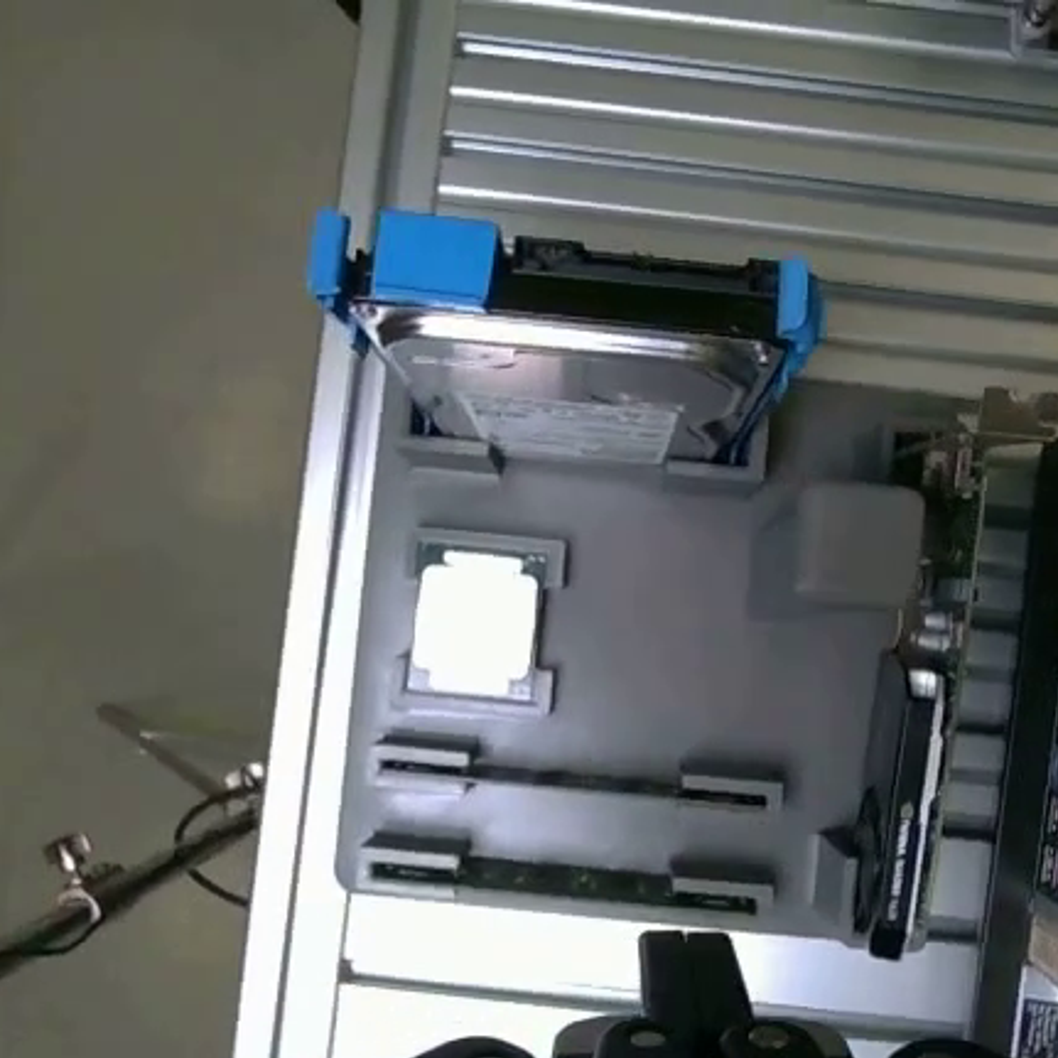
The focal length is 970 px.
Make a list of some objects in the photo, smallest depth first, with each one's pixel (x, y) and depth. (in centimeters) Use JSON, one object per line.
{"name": "hard drive", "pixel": [538, 347], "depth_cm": 22.2}
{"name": "gray plastic tray", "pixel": [749, 732], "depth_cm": 35.9}

